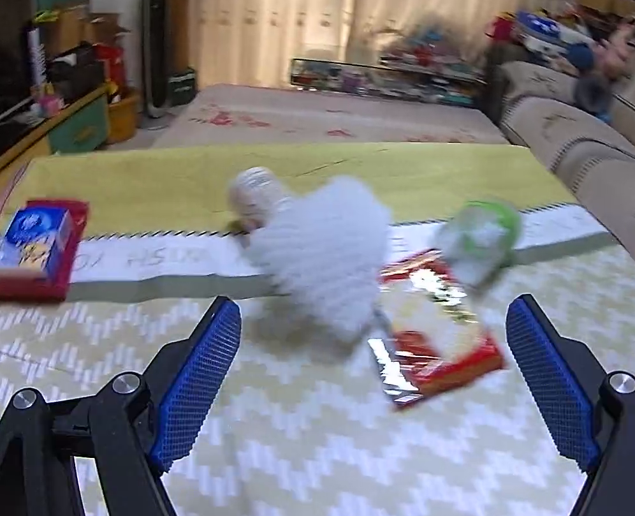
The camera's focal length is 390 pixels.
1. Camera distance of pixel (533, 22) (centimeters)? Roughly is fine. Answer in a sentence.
The camera sees pixel (533, 22) at a depth of 174 cm.
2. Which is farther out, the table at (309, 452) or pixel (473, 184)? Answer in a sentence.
Ranking the table at (309, 452) and pixel (473, 184) by depth, the farther comes out as pixel (473, 184).
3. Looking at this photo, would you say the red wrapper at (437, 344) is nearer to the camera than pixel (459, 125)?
Yes
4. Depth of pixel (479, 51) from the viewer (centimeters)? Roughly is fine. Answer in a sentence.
In this image, the depth of pixel (479, 51) is roughly 235 cm.
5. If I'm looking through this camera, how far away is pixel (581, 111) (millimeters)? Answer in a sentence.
In this image, the depth of pixel (581, 111) is roughly 1580 mm.
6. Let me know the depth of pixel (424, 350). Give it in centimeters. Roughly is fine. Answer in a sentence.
Pixel (424, 350) lies at roughly 23 cm from the camera.
